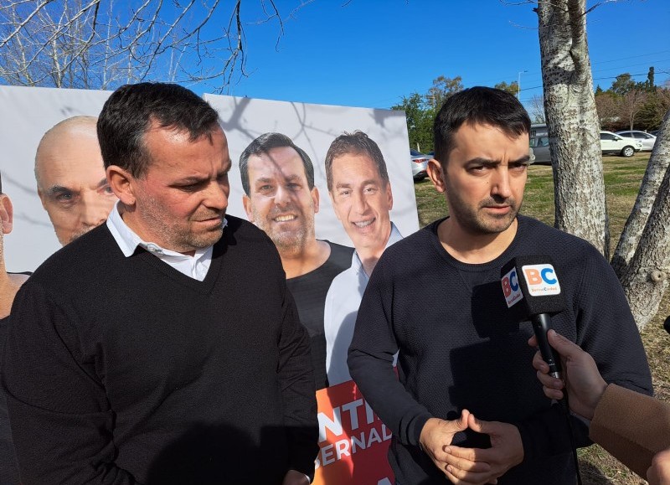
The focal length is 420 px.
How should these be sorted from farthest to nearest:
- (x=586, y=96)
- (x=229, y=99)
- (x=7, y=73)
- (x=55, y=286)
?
(x=7, y=73) → (x=586, y=96) → (x=229, y=99) → (x=55, y=286)

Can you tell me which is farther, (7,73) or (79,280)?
(7,73)

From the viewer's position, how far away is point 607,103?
37844 mm

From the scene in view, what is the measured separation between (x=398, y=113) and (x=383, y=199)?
658 mm

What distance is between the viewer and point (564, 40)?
2.93 meters

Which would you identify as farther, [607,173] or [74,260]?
[607,173]

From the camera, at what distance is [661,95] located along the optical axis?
31.0m

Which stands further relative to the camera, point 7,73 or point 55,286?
point 7,73

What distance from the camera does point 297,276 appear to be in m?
2.45

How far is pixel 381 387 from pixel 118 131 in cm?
130

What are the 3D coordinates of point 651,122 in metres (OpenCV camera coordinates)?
(29.13, -11.03, 38.78)

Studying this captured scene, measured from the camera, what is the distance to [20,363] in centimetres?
118

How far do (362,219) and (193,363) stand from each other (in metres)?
1.62

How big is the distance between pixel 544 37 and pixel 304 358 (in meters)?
2.83

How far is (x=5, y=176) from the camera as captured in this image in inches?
66.7

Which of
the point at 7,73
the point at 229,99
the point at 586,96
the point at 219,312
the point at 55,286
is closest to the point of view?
the point at 55,286

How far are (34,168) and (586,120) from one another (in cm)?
342

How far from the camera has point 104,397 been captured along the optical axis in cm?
132

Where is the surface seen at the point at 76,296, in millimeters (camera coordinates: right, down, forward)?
(-775, 161, 1263)

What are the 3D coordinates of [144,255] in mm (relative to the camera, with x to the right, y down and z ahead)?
(-640, 42, 1413)

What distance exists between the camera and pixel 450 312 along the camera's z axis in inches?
62.2

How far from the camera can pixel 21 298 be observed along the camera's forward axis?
1.24 meters

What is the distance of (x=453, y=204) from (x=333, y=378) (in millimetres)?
1340
